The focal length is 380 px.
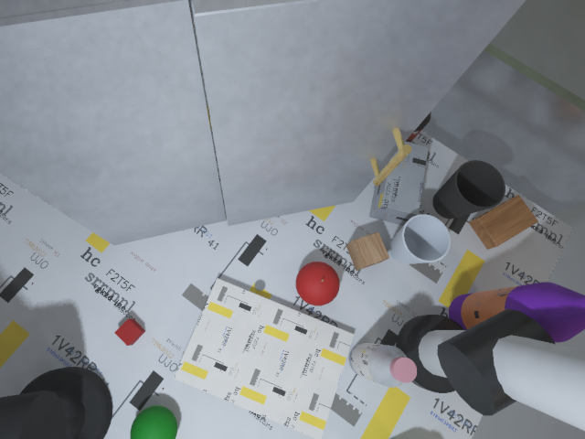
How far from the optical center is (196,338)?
59.8cm

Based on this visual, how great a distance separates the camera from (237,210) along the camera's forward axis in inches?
23.62

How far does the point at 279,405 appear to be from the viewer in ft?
1.927

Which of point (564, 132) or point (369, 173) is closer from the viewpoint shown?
point (369, 173)

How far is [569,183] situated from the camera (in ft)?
2.580

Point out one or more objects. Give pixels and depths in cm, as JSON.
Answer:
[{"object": "book", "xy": [266, 358], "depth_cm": 60.4}, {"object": "block", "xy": [503, 222], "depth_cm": 70.8}, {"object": "box", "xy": [401, 188], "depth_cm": 66.3}, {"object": "cup", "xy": [473, 187], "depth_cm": 70.9}]

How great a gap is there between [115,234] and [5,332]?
239mm

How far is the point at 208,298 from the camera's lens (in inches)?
24.34

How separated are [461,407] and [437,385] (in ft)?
0.244

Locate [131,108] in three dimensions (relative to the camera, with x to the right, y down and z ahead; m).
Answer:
(-0.132, -0.091, 0.302)

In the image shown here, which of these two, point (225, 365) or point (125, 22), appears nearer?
point (125, 22)

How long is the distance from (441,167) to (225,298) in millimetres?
488

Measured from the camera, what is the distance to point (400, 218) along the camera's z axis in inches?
26.88

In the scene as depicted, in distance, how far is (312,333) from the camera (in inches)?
24.56

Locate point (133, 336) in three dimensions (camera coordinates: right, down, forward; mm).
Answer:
(-250, 183, 579)

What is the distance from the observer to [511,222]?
71.0 centimetres

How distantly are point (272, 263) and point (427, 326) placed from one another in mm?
276
